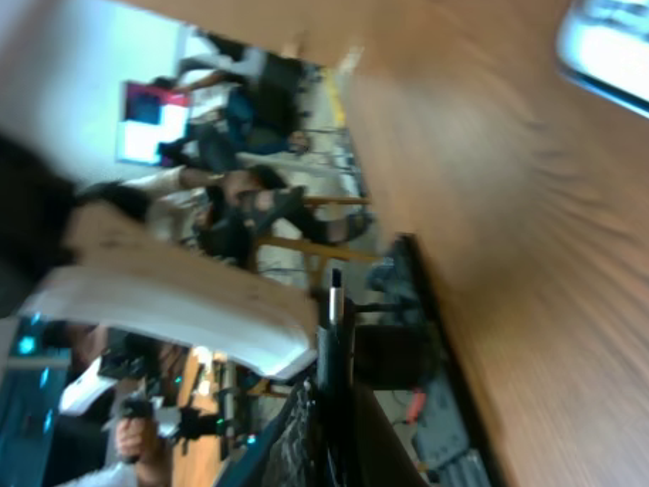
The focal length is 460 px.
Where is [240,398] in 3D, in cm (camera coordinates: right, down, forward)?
(-26.0, 48.5, 145.5)

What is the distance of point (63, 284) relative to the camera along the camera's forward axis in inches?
10.62

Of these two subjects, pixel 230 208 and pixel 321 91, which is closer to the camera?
pixel 230 208

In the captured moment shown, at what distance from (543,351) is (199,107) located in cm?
329.9

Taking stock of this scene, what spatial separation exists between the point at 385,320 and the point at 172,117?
2.391m

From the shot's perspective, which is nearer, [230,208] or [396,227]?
[396,227]

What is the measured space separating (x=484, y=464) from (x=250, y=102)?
3.268 meters

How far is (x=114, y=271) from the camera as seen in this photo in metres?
0.285

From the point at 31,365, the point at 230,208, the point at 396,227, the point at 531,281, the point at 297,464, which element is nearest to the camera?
the point at 297,464

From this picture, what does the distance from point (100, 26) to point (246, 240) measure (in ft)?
7.880

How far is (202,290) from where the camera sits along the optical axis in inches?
12.89

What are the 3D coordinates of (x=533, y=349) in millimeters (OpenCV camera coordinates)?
(166, 85, 357)

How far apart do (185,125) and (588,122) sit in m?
2.527

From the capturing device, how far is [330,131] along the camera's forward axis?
3.093 metres

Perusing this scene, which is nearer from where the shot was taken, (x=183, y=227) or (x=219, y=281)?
(x=219, y=281)

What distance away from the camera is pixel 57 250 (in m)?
0.263

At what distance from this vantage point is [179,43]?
3353mm

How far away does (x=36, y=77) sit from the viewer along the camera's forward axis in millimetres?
3358

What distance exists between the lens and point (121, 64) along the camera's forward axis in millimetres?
3391

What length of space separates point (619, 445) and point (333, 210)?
6.551 feet

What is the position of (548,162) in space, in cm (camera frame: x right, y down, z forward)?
(18.1, -6.5, 35.9)

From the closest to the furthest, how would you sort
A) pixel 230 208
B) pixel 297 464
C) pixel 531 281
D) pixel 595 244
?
pixel 297 464 → pixel 595 244 → pixel 531 281 → pixel 230 208

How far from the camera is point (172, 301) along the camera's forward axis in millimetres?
317
